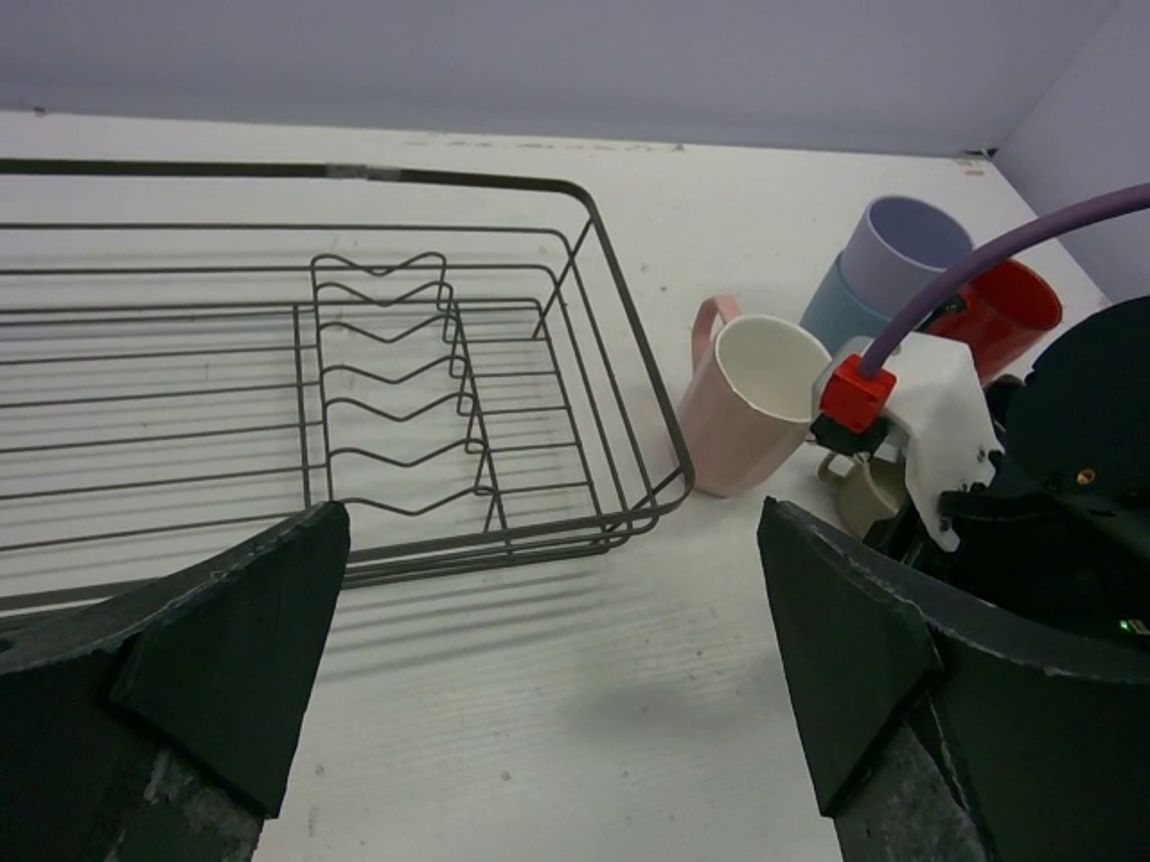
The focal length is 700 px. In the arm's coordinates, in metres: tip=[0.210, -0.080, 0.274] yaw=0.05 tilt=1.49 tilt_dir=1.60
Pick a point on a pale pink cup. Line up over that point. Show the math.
Pale pink cup: pixel (744, 408)
Where the gripper would land: (452, 790)
Error right in the image ≈ 0.138 m
Error up in the image ≈ 0.184 m
Image right, in the arm's axes = (cos(yaw), sin(yaw)) = (cos(0.05), sin(0.05)) = (0.999, 0.050)
Image up, in the arm's axes = (-sin(yaw), cos(yaw)) = (-0.050, 0.999)
Move = error right · image right + error up · image up = 0.138 · (0.999, 0.050) + 0.184 · (-0.050, 0.999) = (0.129, 0.191) m
New position = tip + move = (0.210, -0.080) + (0.129, 0.191) = (0.339, 0.111) m
Length of the move = √(0.129² + 0.191²) = 0.230 m
Lined up before the move (within 0.02 m)? 0.230 ≥ 0.02, so no
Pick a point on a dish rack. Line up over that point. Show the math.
Dish rack: pixel (225, 363)
Where the gripper would land: (452, 790)
Error right in the image ≈ -0.177 m
Error up in the image ≈ 0.249 m
Image right, in the arm's axes = (cos(yaw), sin(yaw)) = (cos(0.05), sin(0.05)) = (0.999, 0.050)
Image up, in the arm's axes = (-sin(yaw), cos(yaw)) = (-0.050, 0.999)
Move = error right · image right + error up · image up = -0.177 · (0.999, 0.050) + 0.249 · (-0.050, 0.999) = (-0.189, 0.240) m
New position = tip + move = (0.210, -0.080) + (-0.189, 0.240) = (0.021, 0.160) m
Length of the move = √((-0.189)² + 0.240²) = 0.305 m
Lined up before the move (within 0.02 m)? 0.305 ≥ 0.02, so no
